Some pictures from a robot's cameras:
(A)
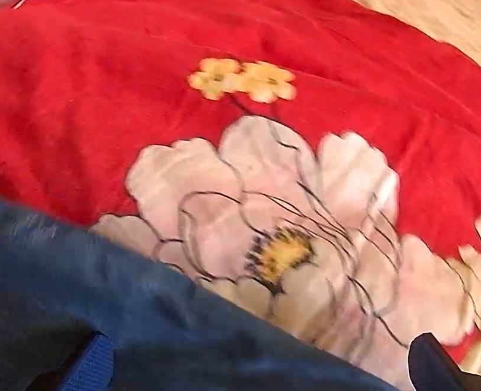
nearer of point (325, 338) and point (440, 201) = point (325, 338)
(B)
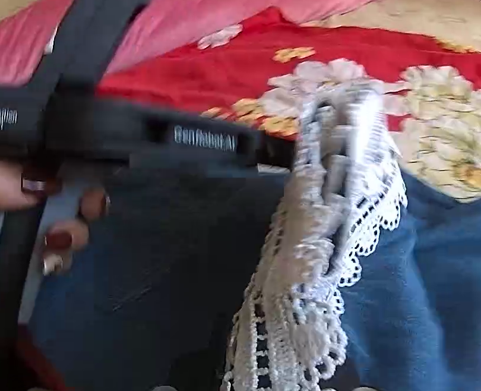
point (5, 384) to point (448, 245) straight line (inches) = 11.6
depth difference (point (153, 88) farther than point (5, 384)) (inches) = 11.1
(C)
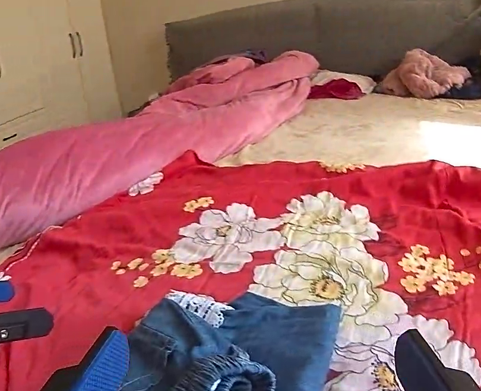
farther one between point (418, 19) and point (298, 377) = point (418, 19)
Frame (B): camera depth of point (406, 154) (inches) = 11.1
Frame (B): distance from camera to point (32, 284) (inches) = 5.8
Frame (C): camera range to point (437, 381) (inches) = 3.0
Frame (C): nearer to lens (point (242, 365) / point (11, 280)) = point (242, 365)
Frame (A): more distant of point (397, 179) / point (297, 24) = point (297, 24)
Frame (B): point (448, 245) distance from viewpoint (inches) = 6.9
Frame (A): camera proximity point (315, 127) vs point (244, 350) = point (244, 350)
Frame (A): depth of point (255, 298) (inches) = 4.8
